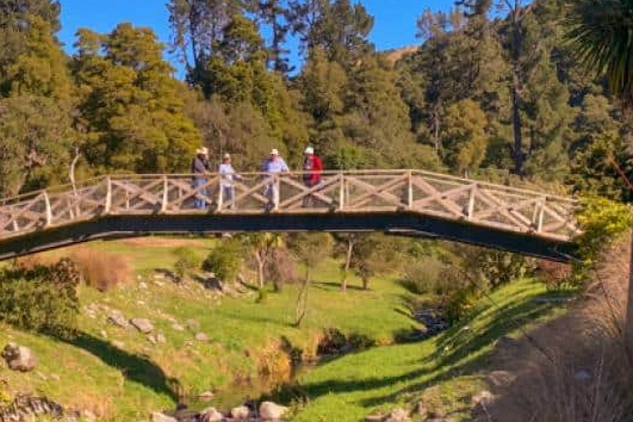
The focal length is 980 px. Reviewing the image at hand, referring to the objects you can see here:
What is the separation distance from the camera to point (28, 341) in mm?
22891

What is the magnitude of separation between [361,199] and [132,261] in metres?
16.1

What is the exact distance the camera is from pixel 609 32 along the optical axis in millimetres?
14110

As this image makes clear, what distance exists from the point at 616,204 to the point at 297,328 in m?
14.7

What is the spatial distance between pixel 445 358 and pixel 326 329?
423 inches

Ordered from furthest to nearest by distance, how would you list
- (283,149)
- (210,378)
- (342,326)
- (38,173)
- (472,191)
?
(283,149) → (38,173) → (342,326) → (210,378) → (472,191)

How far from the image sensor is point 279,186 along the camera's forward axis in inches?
937

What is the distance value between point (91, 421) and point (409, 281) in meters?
29.5

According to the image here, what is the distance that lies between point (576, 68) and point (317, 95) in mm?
61436

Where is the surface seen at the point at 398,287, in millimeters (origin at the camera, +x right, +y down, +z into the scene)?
(3783, 3605, 47114)

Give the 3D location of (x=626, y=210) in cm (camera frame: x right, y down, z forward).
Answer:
(624, -3, 2082)

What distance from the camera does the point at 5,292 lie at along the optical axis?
24.3 m

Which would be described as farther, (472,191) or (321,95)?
(321,95)

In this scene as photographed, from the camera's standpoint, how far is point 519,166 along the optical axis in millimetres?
72425

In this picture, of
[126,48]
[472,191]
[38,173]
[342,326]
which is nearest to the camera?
[472,191]

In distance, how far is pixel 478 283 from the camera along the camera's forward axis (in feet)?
118

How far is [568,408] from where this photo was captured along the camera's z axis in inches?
278

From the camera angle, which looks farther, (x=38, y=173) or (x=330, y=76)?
(x=330, y=76)

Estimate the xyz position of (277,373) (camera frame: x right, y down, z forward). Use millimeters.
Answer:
(-1217, 4847, 29475)

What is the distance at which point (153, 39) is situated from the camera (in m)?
57.7

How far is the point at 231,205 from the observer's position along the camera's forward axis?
24.0 meters

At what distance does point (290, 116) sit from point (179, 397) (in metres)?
47.9
